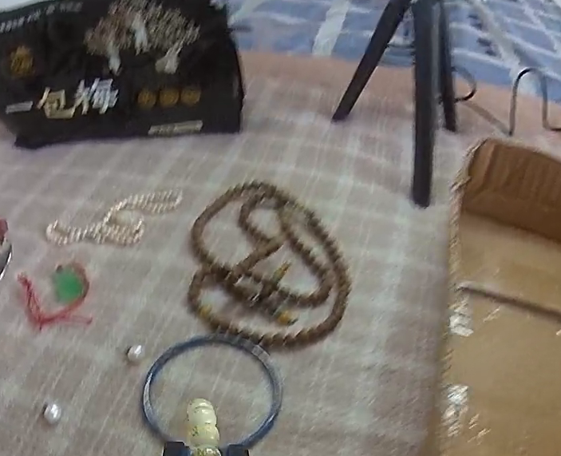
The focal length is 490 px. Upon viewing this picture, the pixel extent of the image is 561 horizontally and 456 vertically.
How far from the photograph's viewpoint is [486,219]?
1.129 feet

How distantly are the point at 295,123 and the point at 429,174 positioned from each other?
141 millimetres

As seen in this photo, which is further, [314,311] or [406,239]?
[406,239]

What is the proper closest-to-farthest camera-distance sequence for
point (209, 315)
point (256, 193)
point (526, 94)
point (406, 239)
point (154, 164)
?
point (209, 315) < point (406, 239) < point (256, 193) < point (154, 164) < point (526, 94)

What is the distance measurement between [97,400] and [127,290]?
0.08 m

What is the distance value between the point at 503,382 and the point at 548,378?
0.03 m

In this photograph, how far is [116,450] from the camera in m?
0.21

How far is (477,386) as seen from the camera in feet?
0.79

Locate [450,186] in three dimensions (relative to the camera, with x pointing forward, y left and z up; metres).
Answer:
(0.390, -0.141, 0.038)

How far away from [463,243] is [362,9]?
0.67 meters

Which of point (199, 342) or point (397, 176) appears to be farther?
point (397, 176)

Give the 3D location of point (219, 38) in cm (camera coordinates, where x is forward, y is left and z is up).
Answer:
(38.7, 4.5, 15.9)

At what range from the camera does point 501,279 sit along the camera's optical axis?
0.30 metres

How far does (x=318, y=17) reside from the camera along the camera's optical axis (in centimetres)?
77.6

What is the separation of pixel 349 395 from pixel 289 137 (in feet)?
0.84

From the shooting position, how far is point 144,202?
36.4 cm

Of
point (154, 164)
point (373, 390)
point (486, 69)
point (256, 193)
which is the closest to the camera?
point (373, 390)

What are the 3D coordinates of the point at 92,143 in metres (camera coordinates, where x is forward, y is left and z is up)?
(0.437, 0.173, 0.085)

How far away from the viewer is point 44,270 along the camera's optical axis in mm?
311

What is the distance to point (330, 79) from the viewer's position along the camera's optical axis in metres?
0.54

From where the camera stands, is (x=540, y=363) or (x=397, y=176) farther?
(x=397, y=176)

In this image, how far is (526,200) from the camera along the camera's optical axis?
330 mm

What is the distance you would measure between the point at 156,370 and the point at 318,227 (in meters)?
0.15
